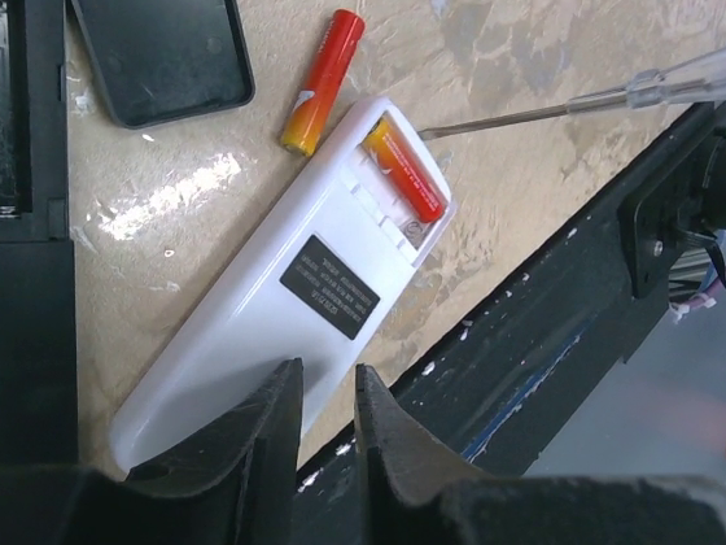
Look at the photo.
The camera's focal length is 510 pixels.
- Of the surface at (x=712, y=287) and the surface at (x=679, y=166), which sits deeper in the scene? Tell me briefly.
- The surface at (x=712, y=287), I'd say.
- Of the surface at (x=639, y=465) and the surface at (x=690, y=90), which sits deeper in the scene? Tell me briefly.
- The surface at (x=639, y=465), I'd say.
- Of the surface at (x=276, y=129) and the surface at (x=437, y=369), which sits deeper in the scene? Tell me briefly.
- The surface at (x=437, y=369), I'd say.
